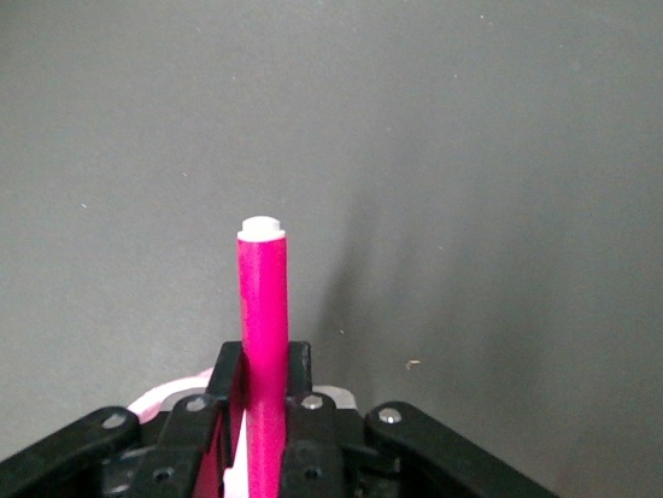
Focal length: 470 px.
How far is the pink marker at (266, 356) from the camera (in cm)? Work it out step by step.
Physical size ≈ 1.3 cm
Endpoints: (246, 357), (285, 356)
Apparent size = sqrt((285 - 246)^2 + (357 - 356)^2) = 39 px
Depth = focal length * physical size / apparent size = 470 * 1.3 / 39 = 15.7 cm
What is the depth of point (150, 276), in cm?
28.6
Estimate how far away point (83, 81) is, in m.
0.32
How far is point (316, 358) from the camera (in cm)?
27.4
